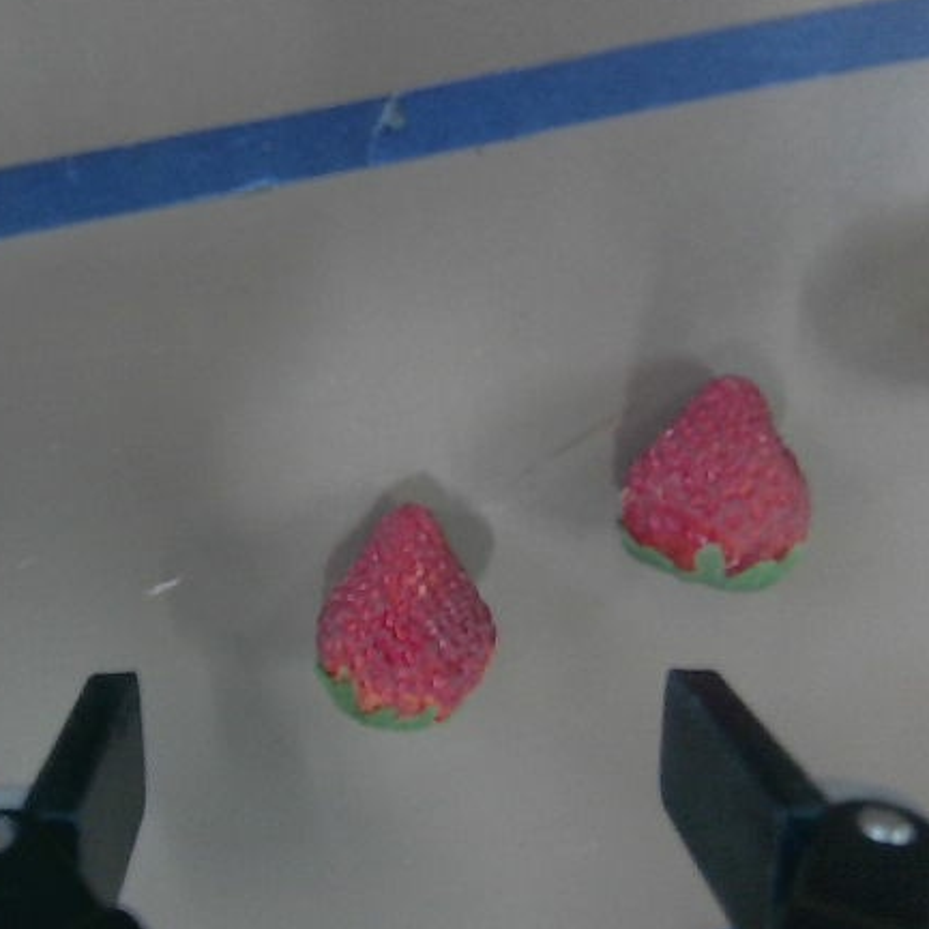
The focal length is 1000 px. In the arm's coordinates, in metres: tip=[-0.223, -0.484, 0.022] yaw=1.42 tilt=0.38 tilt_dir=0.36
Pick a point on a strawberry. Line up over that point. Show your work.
Strawberry: at (715, 496)
Going straight down, the gripper lands at: (391, 675)
Gap right in the picture ≈ 0.055 m
Gap up in the picture ≈ 0.026 m
Picture right, in the arm's axes = (cos(yaw), sin(yaw)) = (cos(1.42), sin(1.42)) = (0.150, 0.989)
Picture up, in the arm's axes = (-sin(yaw), cos(yaw)) = (-0.989, 0.150)
Move = gap right * picture right + gap up * picture up = 0.055 * (0.150, 0.989) + 0.026 * (-0.989, 0.150) = (-0.017, 0.058) m
Target = tip + move = (-0.223, -0.484) + (-0.017, 0.058) = (-0.240, -0.426) m
Distance to move = sqrt((-0.017)^2 + 0.058^2) = 0.060 m
Lined up before the move (within 0.02 m)? 0.060 >= 0.02, so no
